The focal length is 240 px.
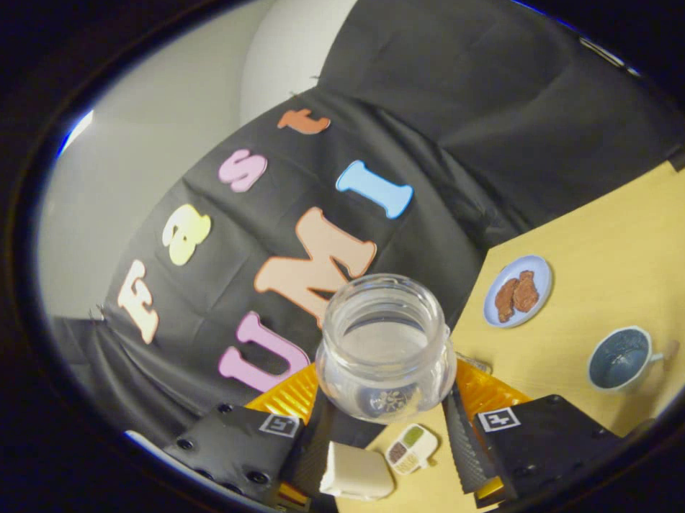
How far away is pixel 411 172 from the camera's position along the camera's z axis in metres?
0.920

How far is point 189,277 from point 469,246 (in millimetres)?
1065

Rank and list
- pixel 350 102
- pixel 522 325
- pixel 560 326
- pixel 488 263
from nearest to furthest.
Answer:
pixel 560 326
pixel 522 325
pixel 488 263
pixel 350 102

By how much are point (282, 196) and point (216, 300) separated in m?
0.500

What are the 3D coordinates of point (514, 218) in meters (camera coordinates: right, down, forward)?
(0.740, -0.205, 0.825)

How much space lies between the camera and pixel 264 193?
877 mm

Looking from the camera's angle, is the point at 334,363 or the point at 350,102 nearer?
the point at 334,363

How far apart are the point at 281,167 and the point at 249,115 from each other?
1.655 metres

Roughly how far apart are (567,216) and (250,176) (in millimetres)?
1117

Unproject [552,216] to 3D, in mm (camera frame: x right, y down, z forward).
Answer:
(898, -218, 720)

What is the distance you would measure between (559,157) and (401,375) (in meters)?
0.954

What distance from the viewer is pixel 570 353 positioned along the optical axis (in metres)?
0.193

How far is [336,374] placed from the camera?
0.312 ft

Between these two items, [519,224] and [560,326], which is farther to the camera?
[519,224]

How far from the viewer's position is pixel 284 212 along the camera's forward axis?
84.8 cm

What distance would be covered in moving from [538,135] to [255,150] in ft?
3.926

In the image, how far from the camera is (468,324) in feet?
1.786

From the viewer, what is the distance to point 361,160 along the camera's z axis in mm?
964

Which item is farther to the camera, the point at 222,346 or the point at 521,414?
the point at 222,346

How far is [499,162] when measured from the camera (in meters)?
0.761

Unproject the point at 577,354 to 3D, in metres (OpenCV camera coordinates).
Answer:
(0.327, 0.165, 0.180)

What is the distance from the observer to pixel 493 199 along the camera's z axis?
0.857m

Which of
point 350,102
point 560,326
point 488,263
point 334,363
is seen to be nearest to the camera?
point 334,363
